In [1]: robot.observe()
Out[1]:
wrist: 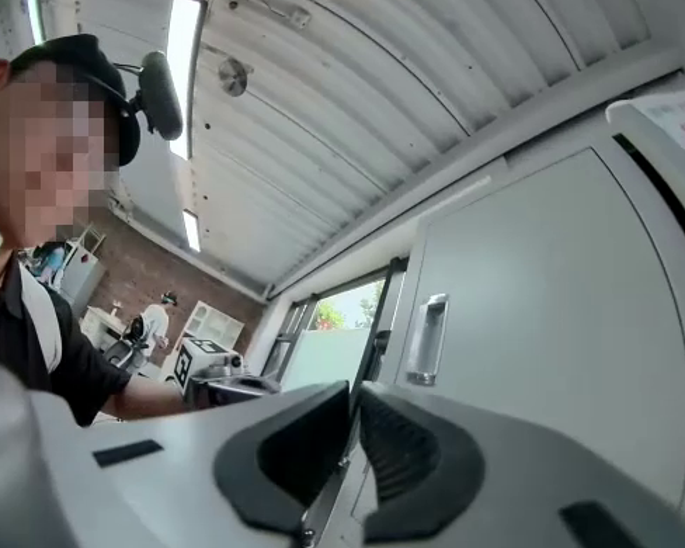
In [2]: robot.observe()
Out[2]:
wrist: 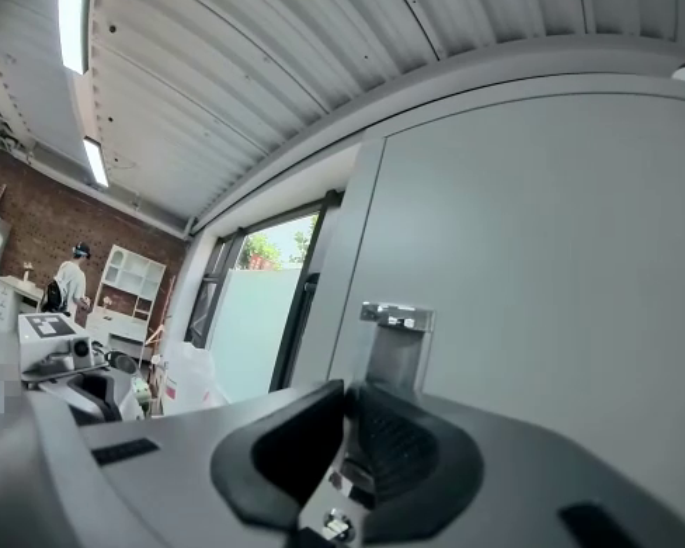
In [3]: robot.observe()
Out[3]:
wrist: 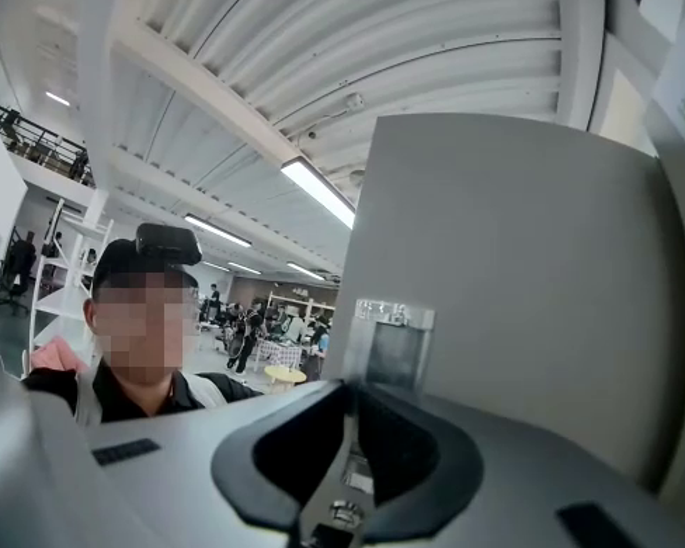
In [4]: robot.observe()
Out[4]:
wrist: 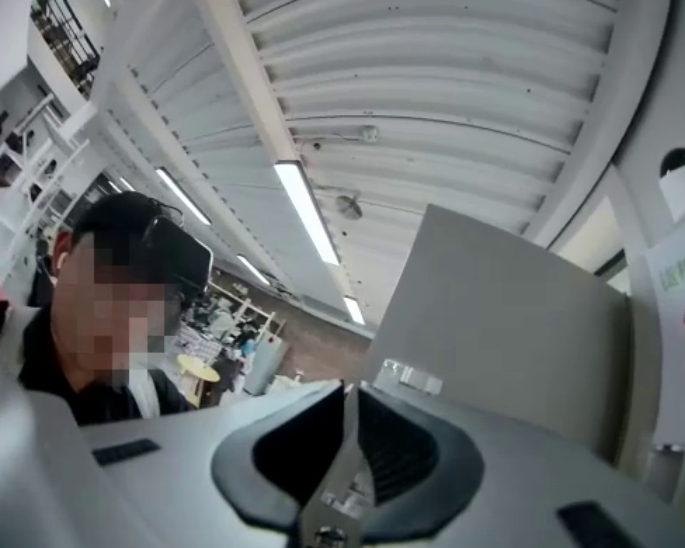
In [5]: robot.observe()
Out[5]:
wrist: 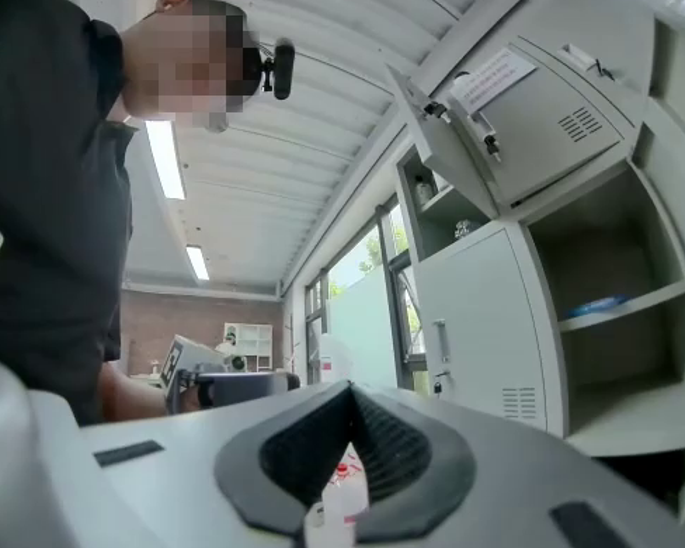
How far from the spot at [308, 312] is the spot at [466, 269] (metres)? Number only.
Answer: 3.84
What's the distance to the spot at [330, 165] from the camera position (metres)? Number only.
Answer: 2.01
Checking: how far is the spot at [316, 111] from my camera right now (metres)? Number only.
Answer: 1.49
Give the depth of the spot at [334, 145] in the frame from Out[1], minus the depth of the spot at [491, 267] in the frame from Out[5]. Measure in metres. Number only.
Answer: 1.02
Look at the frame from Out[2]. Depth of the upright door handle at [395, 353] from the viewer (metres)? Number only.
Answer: 0.11
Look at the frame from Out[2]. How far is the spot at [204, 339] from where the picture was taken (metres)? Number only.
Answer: 2.30
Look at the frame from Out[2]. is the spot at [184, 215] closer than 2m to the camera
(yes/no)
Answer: No
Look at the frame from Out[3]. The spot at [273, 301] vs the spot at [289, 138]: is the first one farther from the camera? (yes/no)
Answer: Yes
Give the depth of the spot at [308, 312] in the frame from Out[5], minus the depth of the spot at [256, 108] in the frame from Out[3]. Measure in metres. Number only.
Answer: 2.79
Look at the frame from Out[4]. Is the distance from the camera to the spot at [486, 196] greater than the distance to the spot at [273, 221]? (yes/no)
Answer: No
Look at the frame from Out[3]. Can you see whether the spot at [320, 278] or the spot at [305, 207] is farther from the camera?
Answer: spot at [320, 278]
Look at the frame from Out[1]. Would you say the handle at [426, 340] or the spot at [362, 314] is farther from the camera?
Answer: spot at [362, 314]
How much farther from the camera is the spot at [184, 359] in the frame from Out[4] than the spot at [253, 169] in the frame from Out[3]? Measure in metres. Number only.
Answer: 0.35
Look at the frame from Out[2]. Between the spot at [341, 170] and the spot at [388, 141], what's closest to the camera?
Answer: spot at [388, 141]
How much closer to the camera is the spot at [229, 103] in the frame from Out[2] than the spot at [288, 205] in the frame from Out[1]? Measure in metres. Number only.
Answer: 0.93
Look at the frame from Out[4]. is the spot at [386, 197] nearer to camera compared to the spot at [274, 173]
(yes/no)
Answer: Yes
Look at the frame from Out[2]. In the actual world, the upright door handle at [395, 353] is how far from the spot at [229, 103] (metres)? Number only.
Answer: 1.88
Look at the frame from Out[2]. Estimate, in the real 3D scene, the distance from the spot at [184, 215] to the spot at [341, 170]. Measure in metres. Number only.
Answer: 3.55
